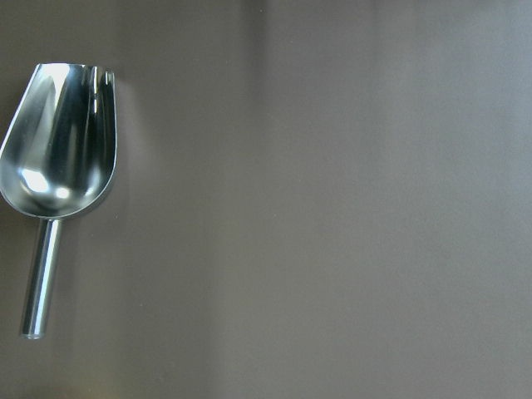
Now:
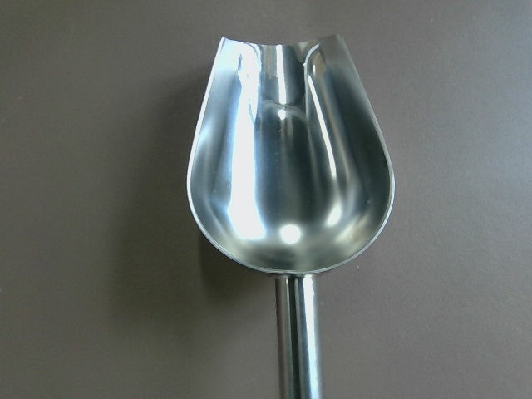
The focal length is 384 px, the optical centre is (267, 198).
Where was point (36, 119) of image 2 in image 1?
out of view
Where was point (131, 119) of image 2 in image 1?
out of view
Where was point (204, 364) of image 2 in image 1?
[20, 260]
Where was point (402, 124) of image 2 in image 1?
[162, 131]
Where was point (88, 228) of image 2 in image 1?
out of view
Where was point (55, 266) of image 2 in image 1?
out of view
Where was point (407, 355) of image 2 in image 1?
[136, 270]
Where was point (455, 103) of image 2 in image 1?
[199, 121]
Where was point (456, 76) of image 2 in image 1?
[205, 103]
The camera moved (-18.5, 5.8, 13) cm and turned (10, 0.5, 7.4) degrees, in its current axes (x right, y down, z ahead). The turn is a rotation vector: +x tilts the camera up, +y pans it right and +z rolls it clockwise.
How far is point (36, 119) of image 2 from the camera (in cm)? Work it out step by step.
Same point in image 1: out of view, so can't triangulate
Depth by eye ≈ 23.2 cm
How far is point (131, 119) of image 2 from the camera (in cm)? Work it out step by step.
Same point in image 1: out of view, so can't triangulate
Depth by eye ≈ 23.2 cm
